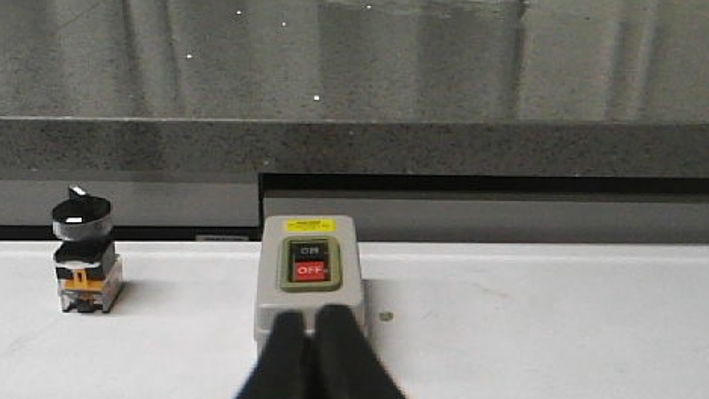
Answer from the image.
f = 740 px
How far is the black-knob switch located at column 83, row 251 from me, looking through this camera, in mm? Just the number.

425

What length does the black-knob switch located at column 83, row 251 have, in mm? Just the number.

74

